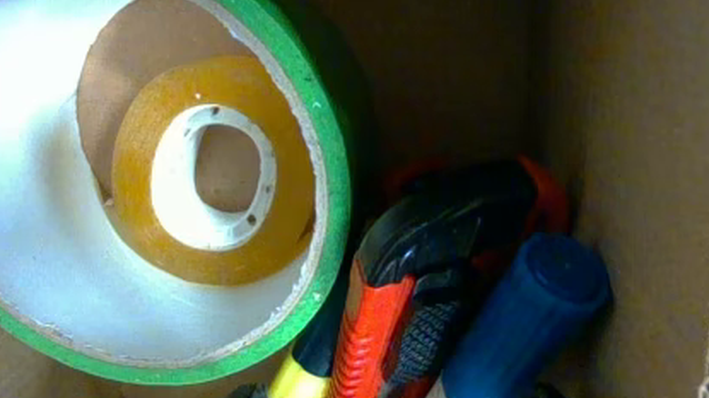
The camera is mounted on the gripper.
What's the range from the camera to pixel (306, 298) (cm)? No need to be exact. Digits only.
12
Next, the distance between pixel (306, 298) and pixel (508, 106). [cm] No need to be exact. Digits only.
7
i need the depth for pixel (508, 106)
[cm] No need to be exact. Digits only.
14
Distance of pixel (31, 339) from the lens (cm)? No need to be exact. Digits only.
13
camera to pixel (272, 269) distance pls
[cm] No need to be exact. Digits only.
14
What distance separates pixel (36, 328) from the camera (cm)? No need to be exact. Digits only.
13
In this picture, how far from the camera is pixel (328, 163) (cm)? No need to be exact. Digits only.
11
What's the depth of pixel (275, 193) in this frame (cm)? No need to be exact. Digits only.
15
